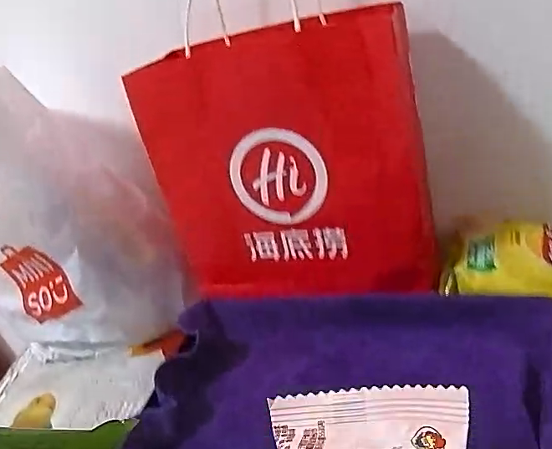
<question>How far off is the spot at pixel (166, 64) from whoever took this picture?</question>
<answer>40.2 cm</answer>
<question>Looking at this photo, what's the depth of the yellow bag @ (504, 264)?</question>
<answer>42.5 cm</answer>
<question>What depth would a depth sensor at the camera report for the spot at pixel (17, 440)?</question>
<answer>16.2 cm</answer>
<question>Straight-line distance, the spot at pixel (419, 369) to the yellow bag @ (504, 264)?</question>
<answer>12.6 cm</answer>
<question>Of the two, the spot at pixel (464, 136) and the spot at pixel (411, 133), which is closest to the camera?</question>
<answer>the spot at pixel (411, 133)</answer>
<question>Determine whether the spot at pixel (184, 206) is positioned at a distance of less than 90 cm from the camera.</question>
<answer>yes</answer>
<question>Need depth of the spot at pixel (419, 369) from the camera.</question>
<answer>39.1 cm</answer>
